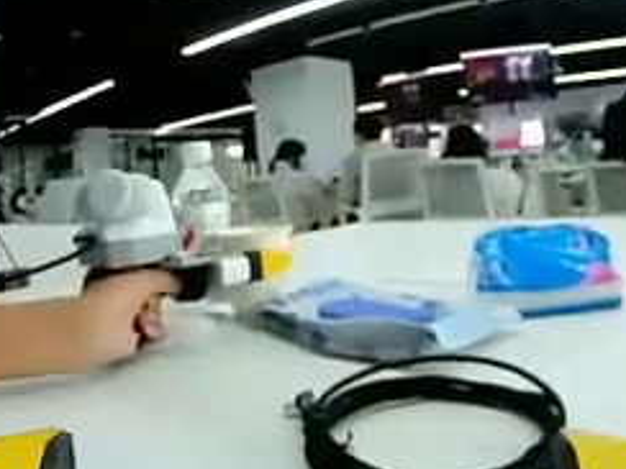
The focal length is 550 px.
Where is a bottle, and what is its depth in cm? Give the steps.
Pixel: (196, 196)
Edges: (185, 142), (209, 234)
Apparent size = sqrt((209 - 185)**2 + (234 - 142)**2) = 95 px
Physical size ~ 10.3 cm
Depth = focal length * physical size / apparent size = 550 * 10.3 / 95 = 59.6 cm
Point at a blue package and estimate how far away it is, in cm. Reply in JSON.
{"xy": [540, 267], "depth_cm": 42.5}
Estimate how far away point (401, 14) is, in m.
5.37
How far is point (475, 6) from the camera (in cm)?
527.8
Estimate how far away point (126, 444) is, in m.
0.26
